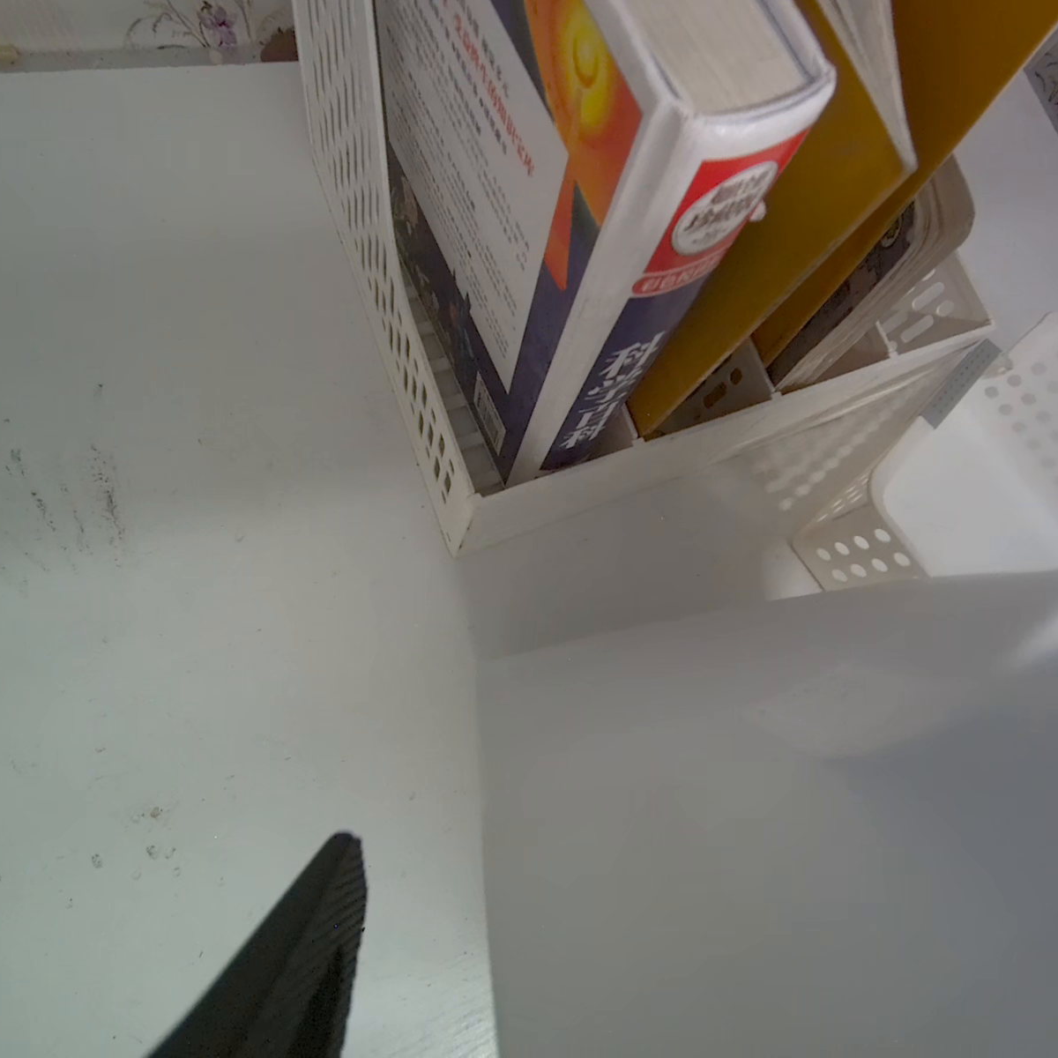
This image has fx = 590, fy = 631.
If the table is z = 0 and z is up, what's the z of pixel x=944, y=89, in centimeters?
22.2 cm
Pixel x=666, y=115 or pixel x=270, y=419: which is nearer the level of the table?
pixel x=270, y=419
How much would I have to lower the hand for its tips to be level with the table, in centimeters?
21.9 cm
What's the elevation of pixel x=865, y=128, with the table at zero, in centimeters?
23.1 cm
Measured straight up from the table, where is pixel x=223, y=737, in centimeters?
0.0 cm
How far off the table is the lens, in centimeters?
32.1 cm
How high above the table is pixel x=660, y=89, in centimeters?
24.9 cm
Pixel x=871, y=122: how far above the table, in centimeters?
23.3 cm
